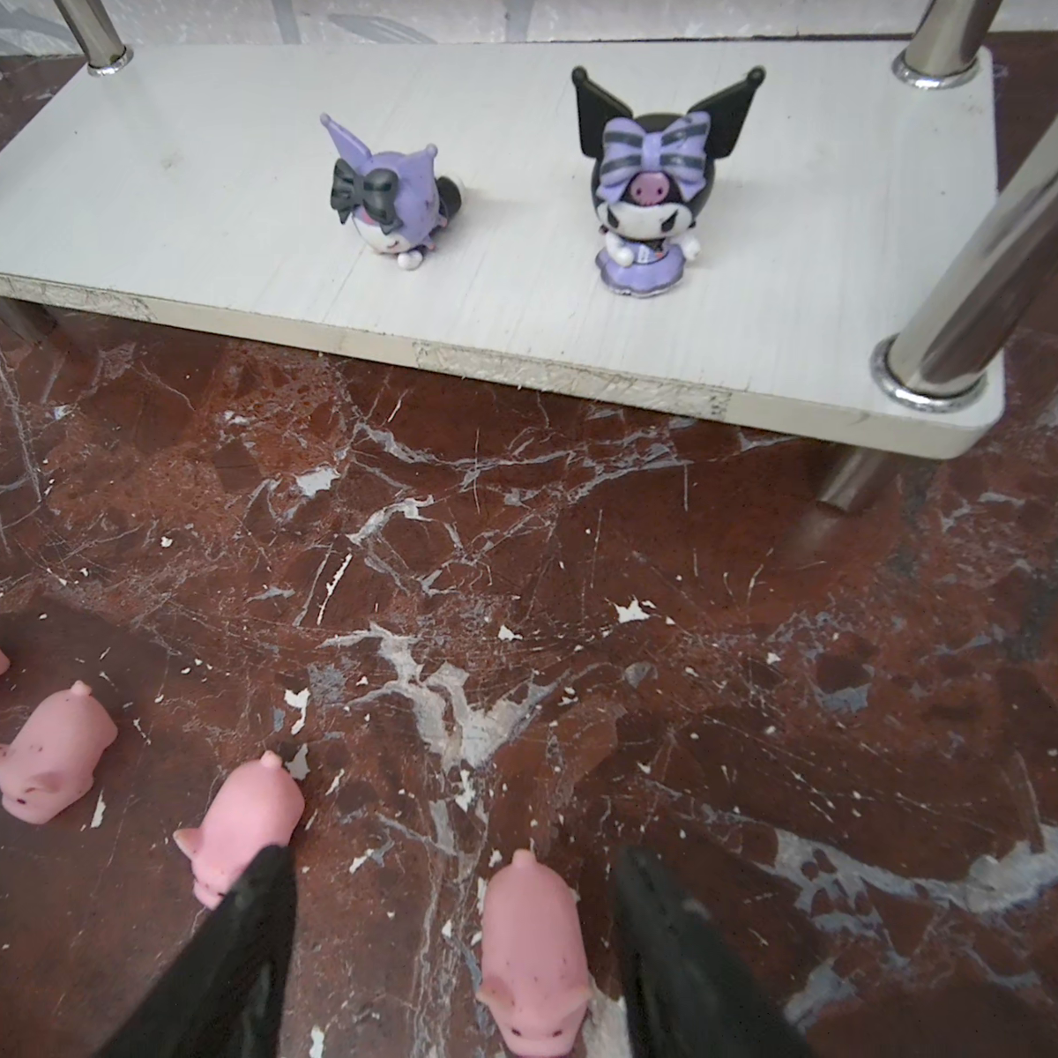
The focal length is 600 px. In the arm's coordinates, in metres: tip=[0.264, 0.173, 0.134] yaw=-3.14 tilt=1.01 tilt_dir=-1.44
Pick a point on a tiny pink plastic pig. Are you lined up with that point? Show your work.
Tiny pink plastic pig: pixel (253, 813)
Where the gripper would land if lowered vertically: (503, 890)
Error right in the picture ≈ -0.084 m
Error up in the picture ≈ 0.022 m
Picture right, in the arm's axes = (cos(yaw), sin(yaw)) = (cos(-3.14), sin(-3.14)) = (-1.000, -0.002)
Picture up, in the arm's axes = (-sin(yaw), cos(yaw)) = (0.002, -1.000)
Move = error right * picture right + error up * picture up = -0.084 * (-1.000, -0.002) + 0.022 * (0.002, -1.000) = (0.084, -0.022) m
Target = tip + move = (0.264, 0.173) + (0.084, -0.022) = (0.348, 0.151) m
Distance to move = sqrt(0.084^2 + (-0.022)^2) = 0.087 m
Lined up (within 0.02 m)? 0.087 >= 0.02, so no
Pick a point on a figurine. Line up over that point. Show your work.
Figurine: pixel (653, 156)
Where the gripper would land if lowered vertically: (503, 890)
Error right in the picture ≈ 0.064 m
Error up in the picture ≈ 0.176 m
Picture right, in the arm's axes = (cos(yaw), sin(yaw)) = (cos(-3.14), sin(-3.14)) = (-1.000, -0.002)
Picture up, in the arm's axes = (-sin(yaw), cos(yaw)) = (0.002, -1.000)
Move = error right * picture right + error up * picture up = 0.064 * (-1.000, -0.002) + 0.176 * (0.002, -1.000) = (-0.064, -0.176) m
Target = tip + move = (0.264, 0.173) + (-0.064, -0.176) = (0.200, -0.003) m
Distance to move = sqrt((-0.064)^2 + (-0.176)^2) = 0.187 m
Lined up before moving (within 0.02 m)? 0.187 >= 0.02, so no
